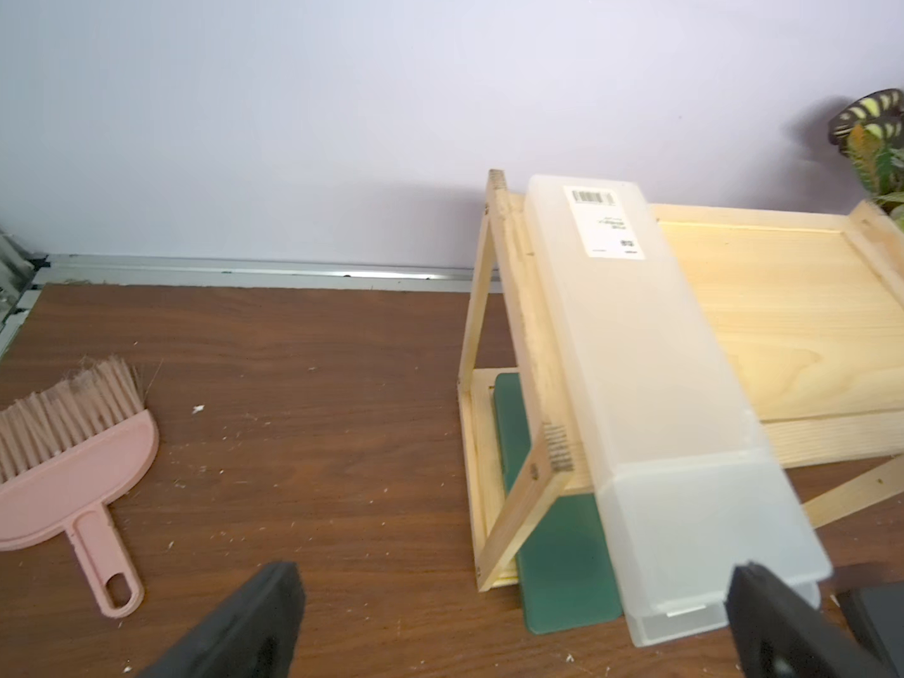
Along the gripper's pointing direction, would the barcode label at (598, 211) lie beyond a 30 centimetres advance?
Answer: No
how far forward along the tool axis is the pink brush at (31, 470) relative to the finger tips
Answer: 17.6 centimetres
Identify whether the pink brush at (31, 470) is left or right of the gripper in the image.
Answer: Left
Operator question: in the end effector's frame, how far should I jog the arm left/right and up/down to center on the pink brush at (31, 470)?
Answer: Left: 36.3 centimetres, then down: 14.8 centimetres
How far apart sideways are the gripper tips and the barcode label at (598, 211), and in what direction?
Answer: Right: 4.7 centimetres
